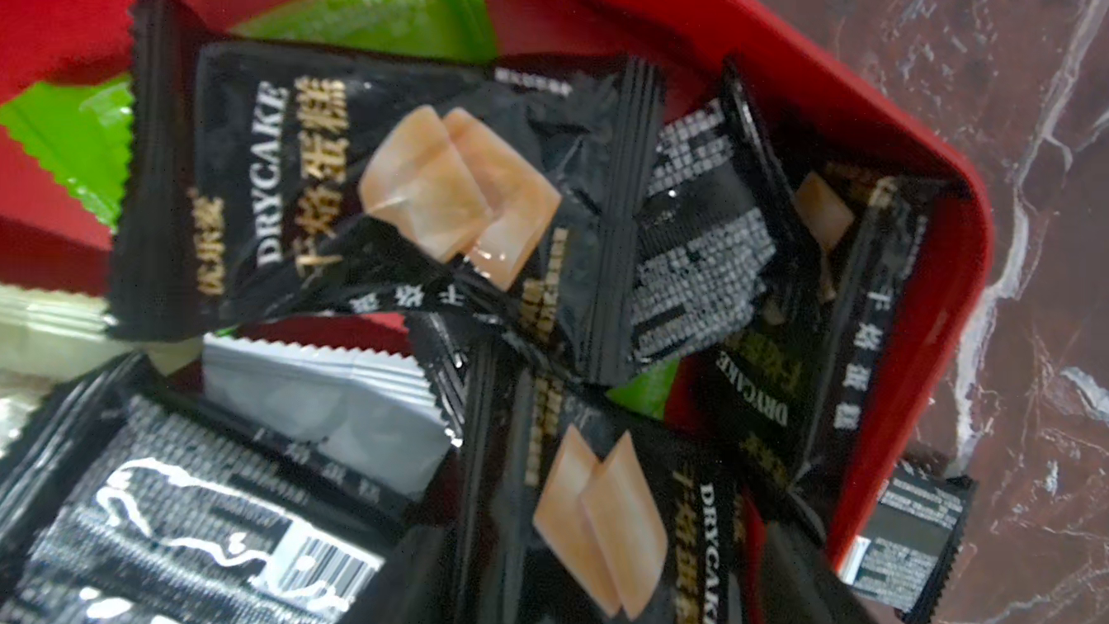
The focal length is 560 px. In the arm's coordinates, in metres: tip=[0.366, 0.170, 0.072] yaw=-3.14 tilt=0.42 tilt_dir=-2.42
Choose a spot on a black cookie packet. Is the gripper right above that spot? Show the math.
Black cookie packet: pixel (595, 548)
Where the gripper would land: (601, 548)
Error right in the picture ≈ -0.001 m
Error up in the picture ≈ 0.000 m
Picture right, in the arm's axes = (cos(yaw), sin(yaw)) = (cos(-3.14), sin(-3.14)) = (-1.000, -0.002)
Picture up, in the arm's axes = (-sin(yaw), cos(yaw)) = (0.002, -1.000)
Move = error right × picture right + error up × picture up = -0.001 × (-1.000, -0.002) + 0.000 × (0.002, -1.000) = (0.001, 0.000) m
Target = tip + move = (0.366, 0.170) + (0.001, 0.000) = (0.367, 0.170) m
Length of the move = √(0.001² + 0.000²) = 0.001 m
Lined up (within 0.02 m)? 0.001 < 0.02, so yes
